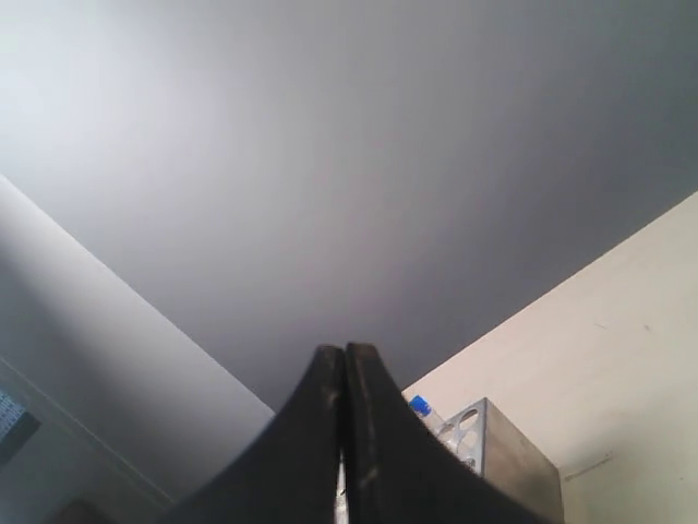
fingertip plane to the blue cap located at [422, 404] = 10.7 inches
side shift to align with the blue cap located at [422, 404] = right by 2.6 inches
